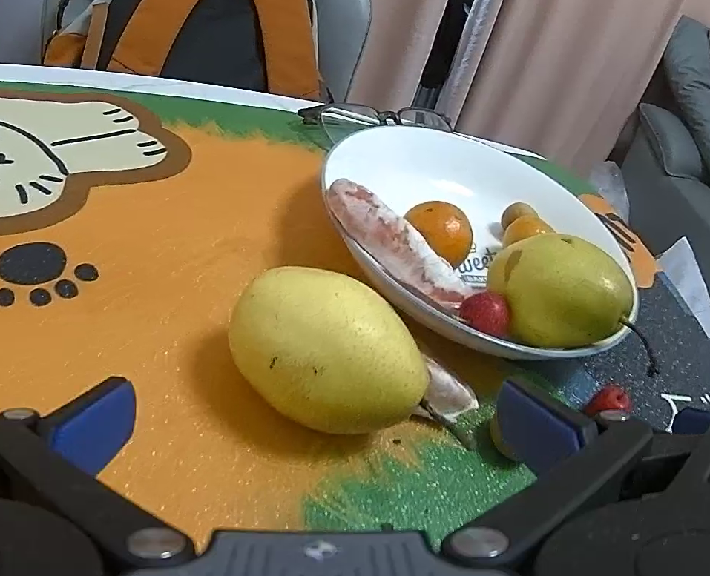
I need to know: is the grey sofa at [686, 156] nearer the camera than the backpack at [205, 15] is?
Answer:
No.
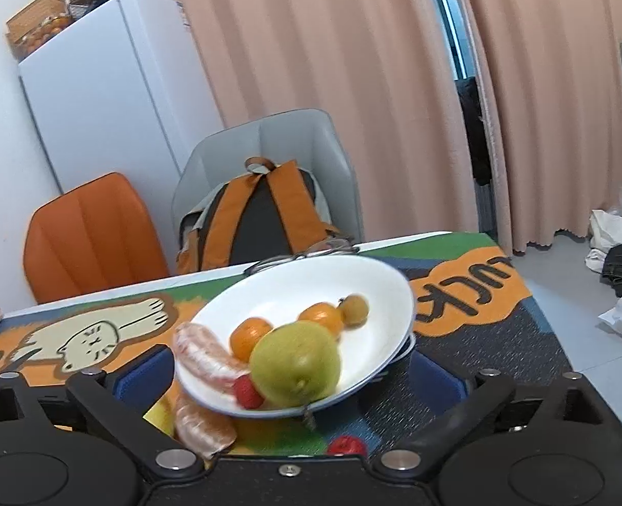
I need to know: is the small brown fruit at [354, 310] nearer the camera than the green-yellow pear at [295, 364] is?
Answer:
No.
